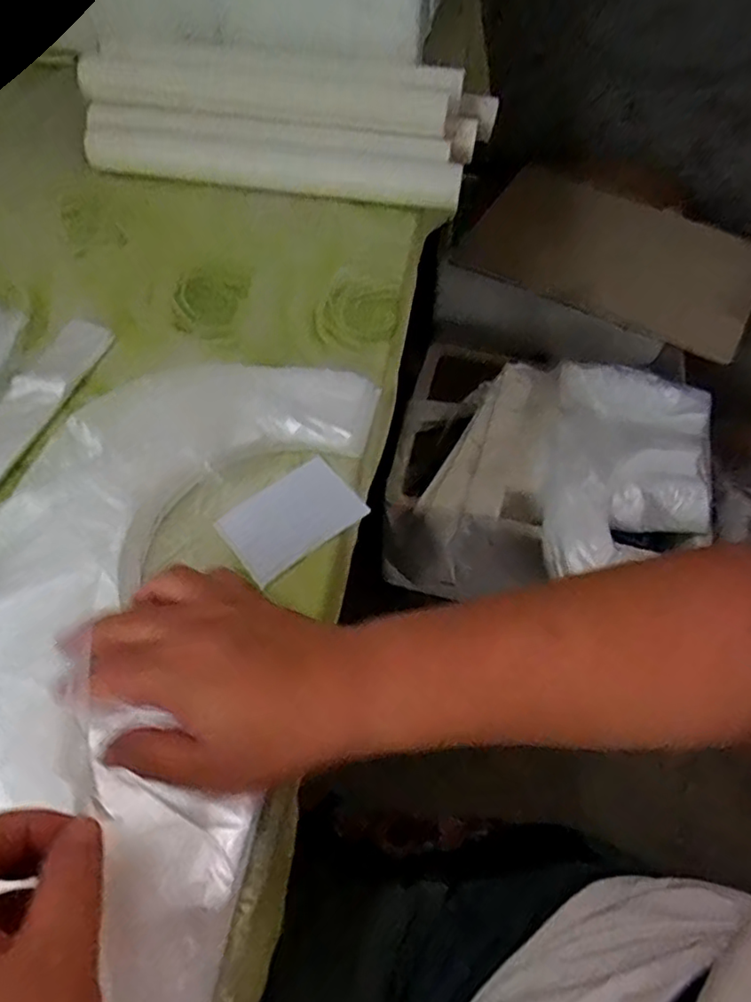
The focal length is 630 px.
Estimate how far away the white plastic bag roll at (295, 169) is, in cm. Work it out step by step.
Endpoints: (83, 148), (459, 188)
Real size ≈ 35.9 cm
Apparent size = √((459 − 83)² + (188 − 148)²) = 378 px
Depth = focal length × real size / apparent size = 630 × 35.9 / 378 = 59.8 cm
